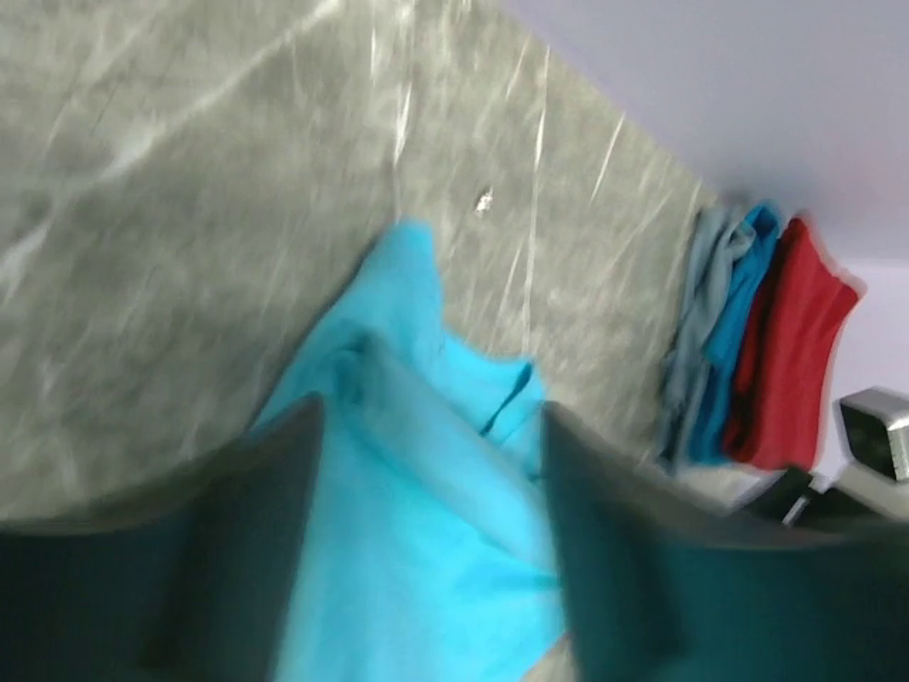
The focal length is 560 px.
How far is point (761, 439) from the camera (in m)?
0.446
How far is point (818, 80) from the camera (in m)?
0.288
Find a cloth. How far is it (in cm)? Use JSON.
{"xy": [803, 304], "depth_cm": 48.0}
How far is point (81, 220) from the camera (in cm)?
15.4
